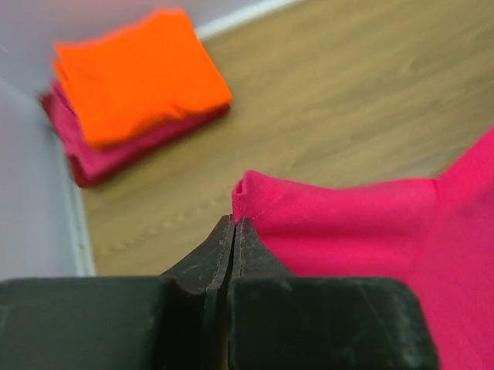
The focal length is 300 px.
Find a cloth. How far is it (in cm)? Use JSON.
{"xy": [140, 77], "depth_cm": 44.0}
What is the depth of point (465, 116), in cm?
42.3
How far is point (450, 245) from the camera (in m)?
0.34
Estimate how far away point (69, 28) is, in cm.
47.4
